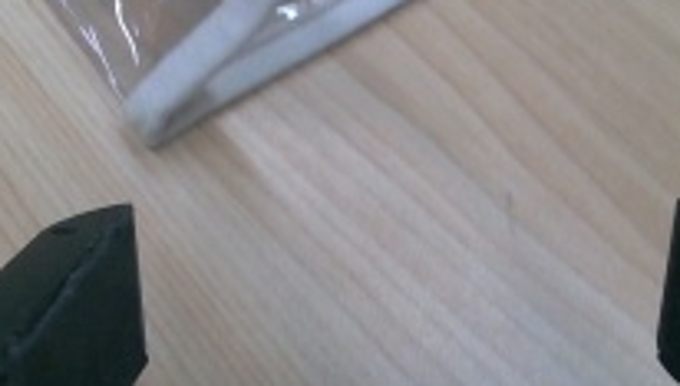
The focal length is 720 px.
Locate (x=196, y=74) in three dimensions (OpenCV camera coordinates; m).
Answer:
(-0.028, -0.024, 0.143)

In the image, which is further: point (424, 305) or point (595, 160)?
point (595, 160)

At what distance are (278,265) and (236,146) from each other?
29 millimetres

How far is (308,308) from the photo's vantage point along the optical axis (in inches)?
5.69

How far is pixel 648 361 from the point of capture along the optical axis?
0.508 ft

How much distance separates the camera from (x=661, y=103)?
0.625 ft

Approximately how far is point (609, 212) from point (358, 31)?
0.075 m

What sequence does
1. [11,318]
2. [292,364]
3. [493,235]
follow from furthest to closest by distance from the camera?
[493,235], [292,364], [11,318]

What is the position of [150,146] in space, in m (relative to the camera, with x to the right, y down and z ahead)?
(-0.040, -0.010, 0.153)

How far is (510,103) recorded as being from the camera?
17.9 cm

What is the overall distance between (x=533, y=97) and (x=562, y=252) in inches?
1.67

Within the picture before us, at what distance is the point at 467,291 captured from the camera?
153 millimetres

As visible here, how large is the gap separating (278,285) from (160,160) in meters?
0.037

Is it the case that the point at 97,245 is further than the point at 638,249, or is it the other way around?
the point at 638,249

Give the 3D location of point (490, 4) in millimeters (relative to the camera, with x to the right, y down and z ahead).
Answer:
(41, -51, 194)

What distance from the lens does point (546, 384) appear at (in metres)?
0.148

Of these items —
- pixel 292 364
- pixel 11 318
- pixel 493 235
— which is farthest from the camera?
pixel 493 235

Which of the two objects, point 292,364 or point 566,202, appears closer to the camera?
point 292,364

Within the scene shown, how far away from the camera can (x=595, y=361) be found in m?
0.152

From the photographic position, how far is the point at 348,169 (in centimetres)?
16.1

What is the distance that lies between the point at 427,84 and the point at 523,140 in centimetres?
2.7

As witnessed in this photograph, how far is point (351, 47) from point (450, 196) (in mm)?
45

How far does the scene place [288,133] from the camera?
0.163m
